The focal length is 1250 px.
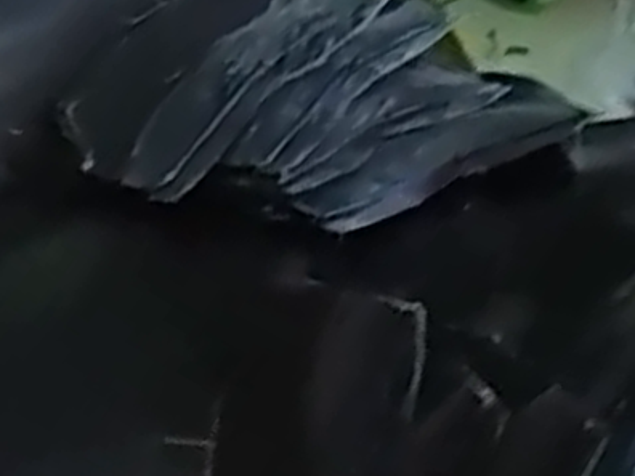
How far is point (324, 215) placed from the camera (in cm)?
41.4

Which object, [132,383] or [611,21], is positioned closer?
[132,383]

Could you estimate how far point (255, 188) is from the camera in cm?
42.2

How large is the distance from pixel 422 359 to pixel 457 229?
0.067 meters

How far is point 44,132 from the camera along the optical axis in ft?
1.442

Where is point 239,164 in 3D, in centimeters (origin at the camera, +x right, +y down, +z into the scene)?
(-2.6, -2.5, 42.5)

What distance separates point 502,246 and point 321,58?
0.303ft

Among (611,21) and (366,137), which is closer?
(366,137)

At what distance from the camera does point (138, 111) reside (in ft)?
1.449

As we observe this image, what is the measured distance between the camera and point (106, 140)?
1.435 ft

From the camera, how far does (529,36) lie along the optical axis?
0.686m

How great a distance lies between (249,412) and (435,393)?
6.2 cm

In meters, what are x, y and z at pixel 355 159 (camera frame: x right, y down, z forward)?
(0.013, -0.027, 0.430)

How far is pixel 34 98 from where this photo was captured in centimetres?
44.3

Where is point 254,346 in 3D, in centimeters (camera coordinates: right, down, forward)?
(-2.1, 3.5, 40.7)

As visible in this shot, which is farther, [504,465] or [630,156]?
[630,156]

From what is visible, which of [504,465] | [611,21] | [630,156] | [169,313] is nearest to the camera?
[504,465]

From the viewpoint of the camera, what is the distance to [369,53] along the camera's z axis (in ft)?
1.492

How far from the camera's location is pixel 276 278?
1.341 ft

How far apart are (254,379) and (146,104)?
0.356 ft

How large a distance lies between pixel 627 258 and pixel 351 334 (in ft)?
0.303

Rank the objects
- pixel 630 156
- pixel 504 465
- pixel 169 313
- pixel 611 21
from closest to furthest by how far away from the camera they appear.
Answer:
pixel 504 465, pixel 169 313, pixel 630 156, pixel 611 21

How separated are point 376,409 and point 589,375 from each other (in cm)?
6.4
